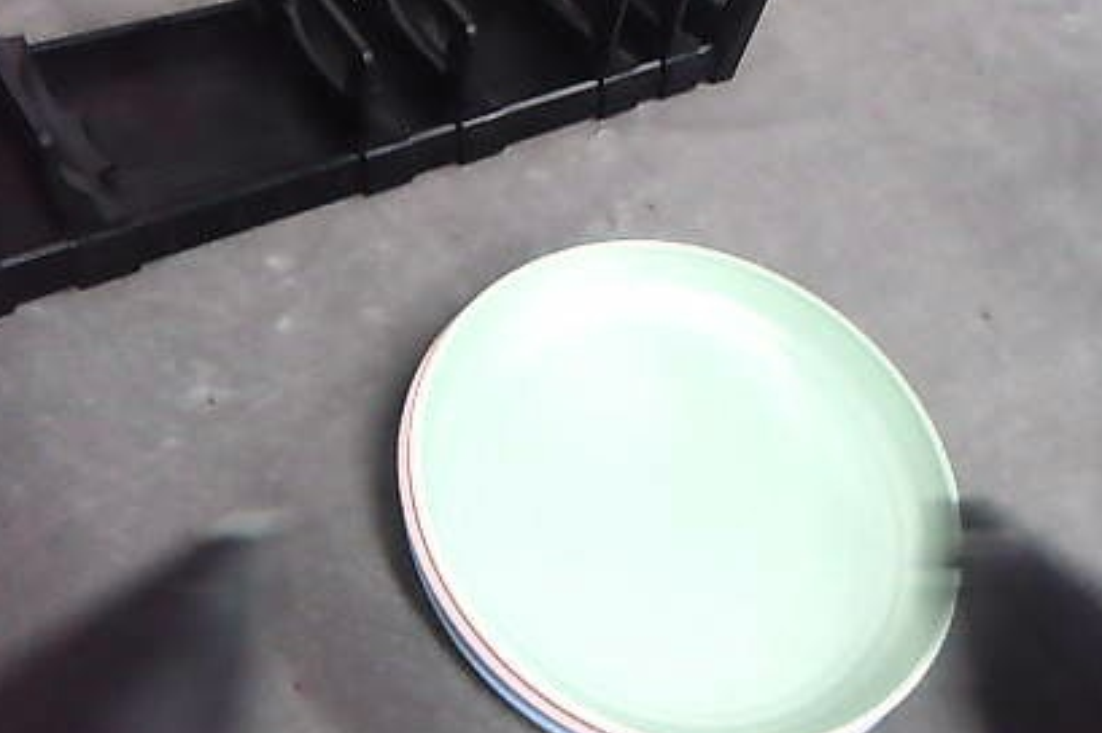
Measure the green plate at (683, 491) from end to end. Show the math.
Physical size ≈ 20.3 cm
Edge pixels: (480, 295), (889, 705)
Size in pixels = √((889 - 480)² + (705 - 295)²) = 579 px
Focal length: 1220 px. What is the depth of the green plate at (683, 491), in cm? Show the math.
Depth = focal length · physical size / size in pixels = 1220 · 20.3 / 579 = 42.8 cm
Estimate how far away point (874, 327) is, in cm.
56.0
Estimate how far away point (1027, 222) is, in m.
0.634
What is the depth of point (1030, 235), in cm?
62.8
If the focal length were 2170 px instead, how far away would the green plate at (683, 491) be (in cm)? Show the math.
Depth = focal length · physical size / size in pixels = 2170 · 20.3 / 579 = 76.1 cm
